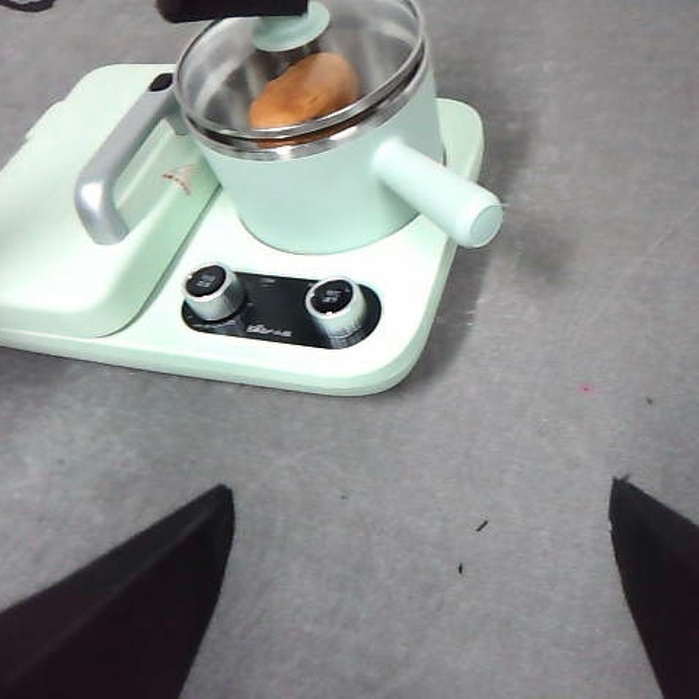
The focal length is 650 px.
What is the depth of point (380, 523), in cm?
38.0
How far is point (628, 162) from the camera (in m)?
0.515
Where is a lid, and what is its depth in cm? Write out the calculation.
Pixel: (340, 57)
Edge pixels: (178, 97), (423, 49)
Size in pixels = sqrt((423 - 178)^2 + (97 - 49)^2) = 250 px
Actual size: about 15.1 cm
Distance = focal length * actual size / size in pixels = 650 * 15.1 / 250 = 39.3 cm
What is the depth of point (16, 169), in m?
0.499
